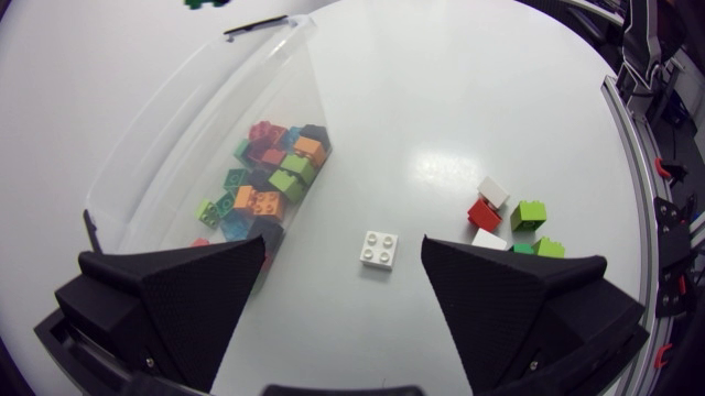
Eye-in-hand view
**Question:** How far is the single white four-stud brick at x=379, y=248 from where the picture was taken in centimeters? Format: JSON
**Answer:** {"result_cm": 23.3}

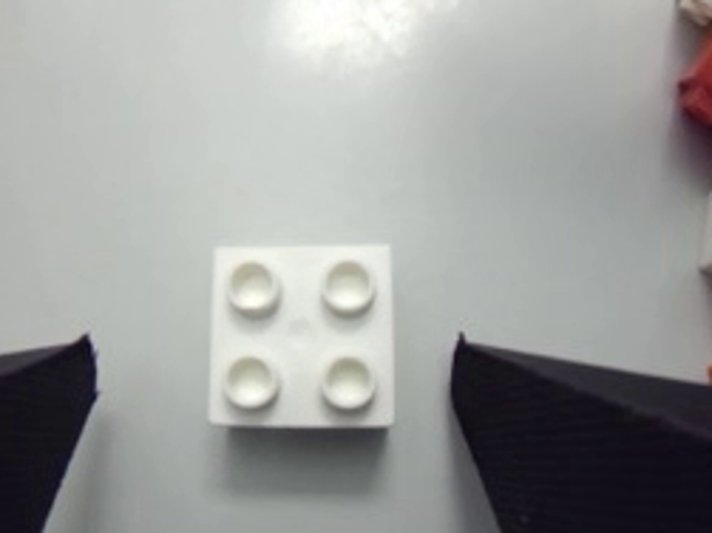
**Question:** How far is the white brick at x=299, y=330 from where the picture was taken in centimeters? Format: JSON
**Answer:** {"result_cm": 10.6}

